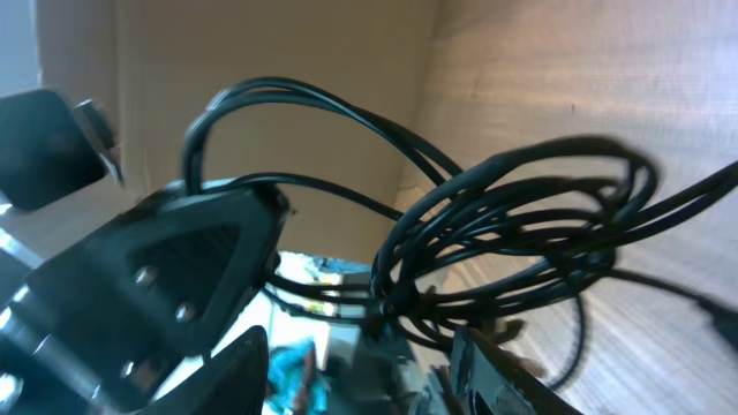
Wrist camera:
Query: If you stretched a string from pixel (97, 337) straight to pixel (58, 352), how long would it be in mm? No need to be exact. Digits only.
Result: 13
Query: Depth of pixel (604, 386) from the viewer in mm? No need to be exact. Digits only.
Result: 268
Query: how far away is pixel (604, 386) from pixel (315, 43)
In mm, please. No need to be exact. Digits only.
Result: 692
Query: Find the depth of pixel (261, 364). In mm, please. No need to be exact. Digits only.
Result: 88
